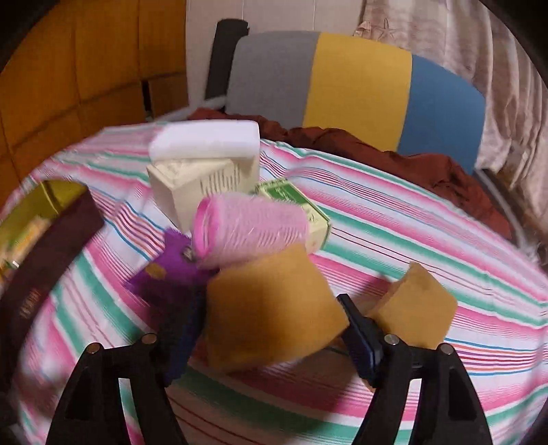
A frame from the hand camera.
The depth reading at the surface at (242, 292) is 10.7 cm.
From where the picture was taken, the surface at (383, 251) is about 17.5 cm away.
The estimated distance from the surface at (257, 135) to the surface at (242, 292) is 13.1 cm.
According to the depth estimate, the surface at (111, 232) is 16.9 cm from the camera.
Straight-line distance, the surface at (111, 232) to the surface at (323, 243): 20.3 cm.
